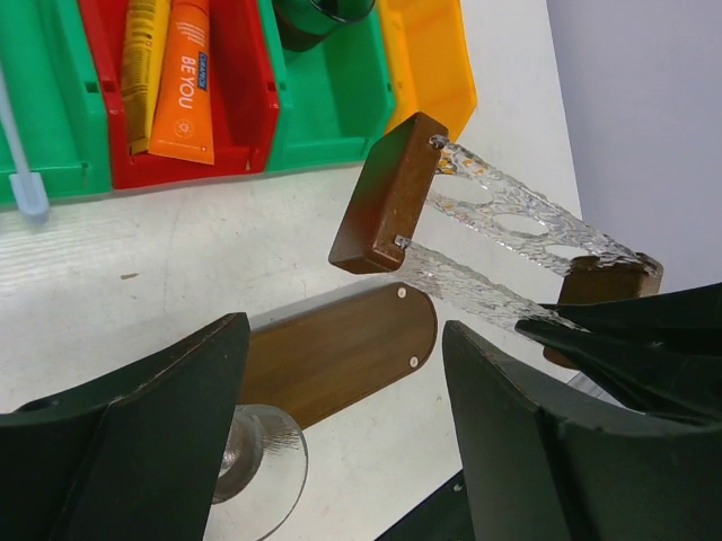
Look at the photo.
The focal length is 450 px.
Input: Say how far the red bin @ column 246, row 107 is from the point @ column 187, row 77. In centimetres, please. Reply in plain English.
Output: It comes to 4.8 cm.
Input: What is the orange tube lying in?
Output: The orange tube is lying in a red bin, next to a yellow tube.
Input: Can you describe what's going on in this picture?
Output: A black gripper holds a clear plastic piece with holes and brown ends above a white table, with colorful bins, a brown board and a clear cup nearby.
Input: the depth at the red bin @ column 246, row 107? In centimetres, please. Reply in plain English.
Output: I'd estimate 35.7 cm.
Input: Are the camera and the point @ column 187, row 77 separated by more than 20 cm? Write 1 for yes and 0 for no.
Output: 1
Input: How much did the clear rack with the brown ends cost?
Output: Can't tell from the photo.
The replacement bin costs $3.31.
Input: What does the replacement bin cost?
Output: $3.31
